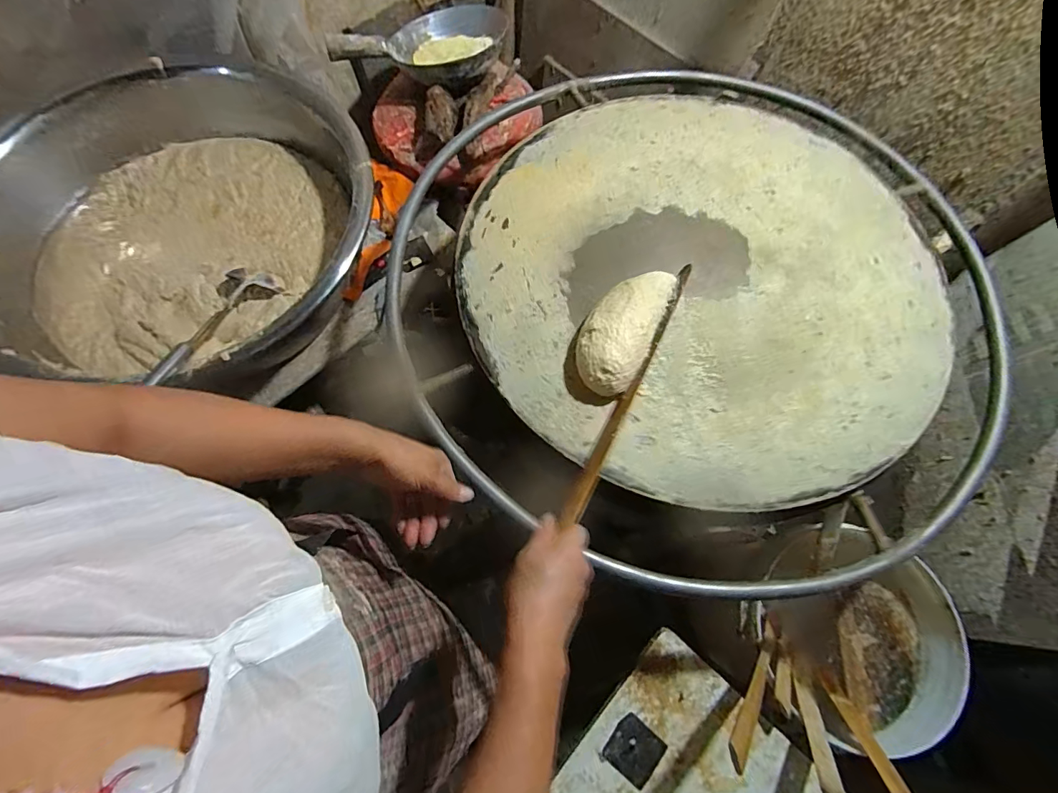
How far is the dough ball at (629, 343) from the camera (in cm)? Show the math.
Endpoints: (655, 270), (600, 397)
True span ≈ 16.3 cm
Span in the image = √((655 − 600)² + (397 − 270)²) = 138 px
Focal length ≈ 460 px
Distance from the camera = focal length × true span ÷ span in the image = 460 × 16.3 ÷ 138 = 54.3 cm
